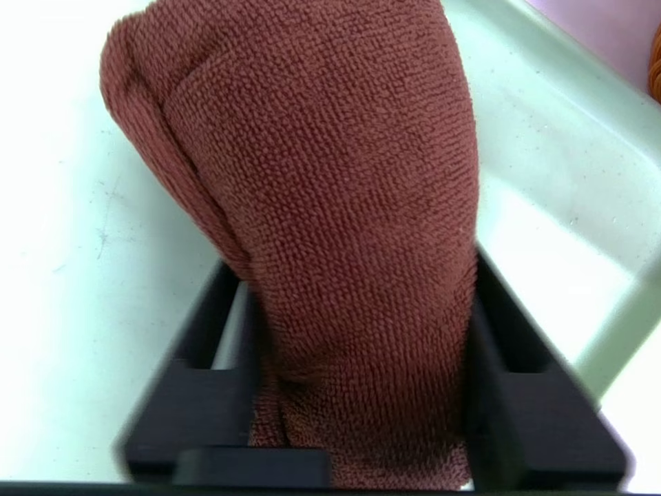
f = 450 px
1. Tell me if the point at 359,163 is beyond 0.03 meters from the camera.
yep
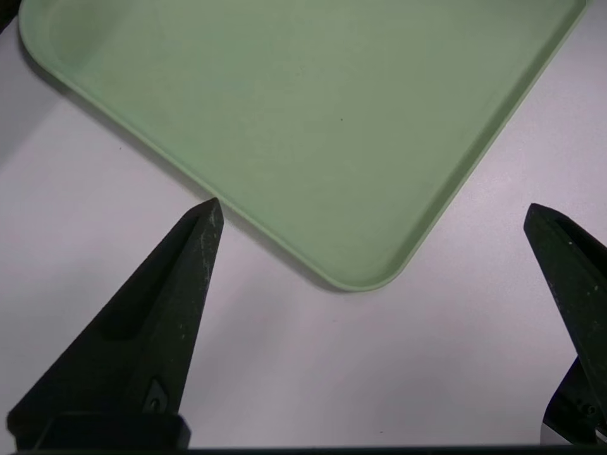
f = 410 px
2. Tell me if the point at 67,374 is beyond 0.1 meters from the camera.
nope
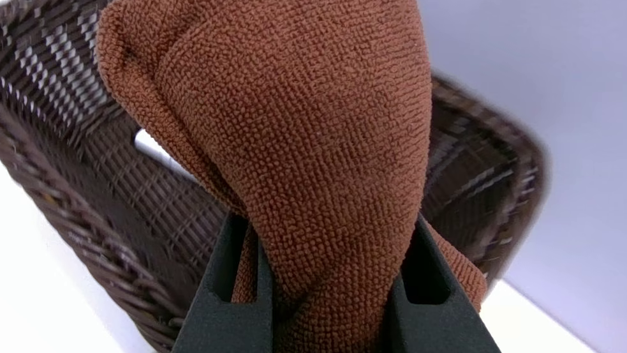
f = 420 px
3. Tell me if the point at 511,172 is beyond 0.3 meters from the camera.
nope
